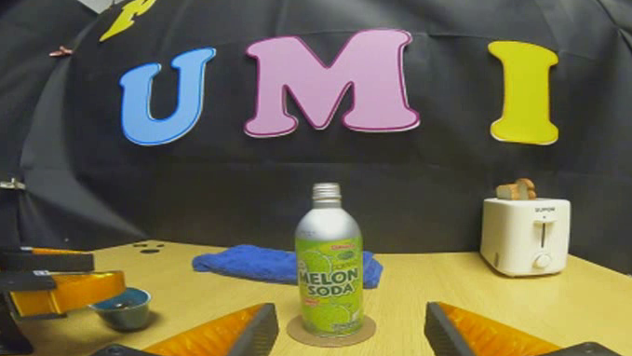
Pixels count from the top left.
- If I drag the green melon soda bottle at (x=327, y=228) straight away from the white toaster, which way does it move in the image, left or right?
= left
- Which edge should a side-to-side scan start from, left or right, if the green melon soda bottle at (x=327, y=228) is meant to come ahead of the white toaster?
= left
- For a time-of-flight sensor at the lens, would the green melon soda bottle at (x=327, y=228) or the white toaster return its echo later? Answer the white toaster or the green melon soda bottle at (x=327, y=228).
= the white toaster
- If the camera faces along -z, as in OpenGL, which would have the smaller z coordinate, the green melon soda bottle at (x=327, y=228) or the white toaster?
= the white toaster
